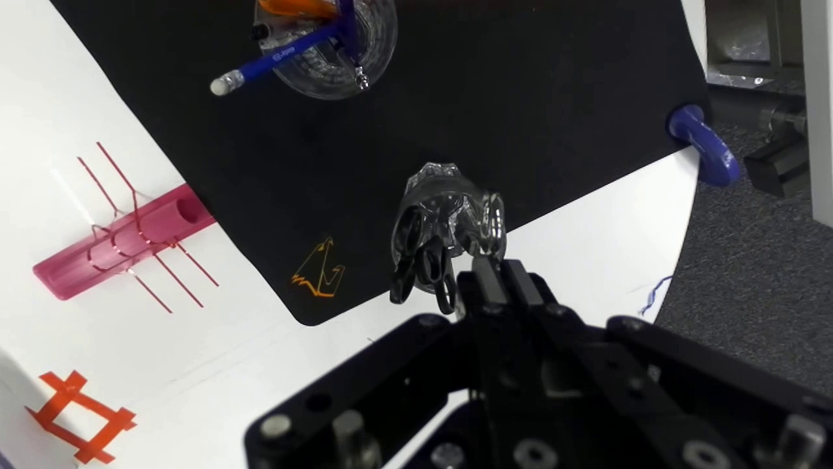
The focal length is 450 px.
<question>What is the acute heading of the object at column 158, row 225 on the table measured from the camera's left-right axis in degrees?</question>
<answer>~27°</answer>
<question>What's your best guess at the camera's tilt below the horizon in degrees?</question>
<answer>~67°</answer>
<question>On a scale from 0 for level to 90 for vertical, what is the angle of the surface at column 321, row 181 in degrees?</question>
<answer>~0°</answer>
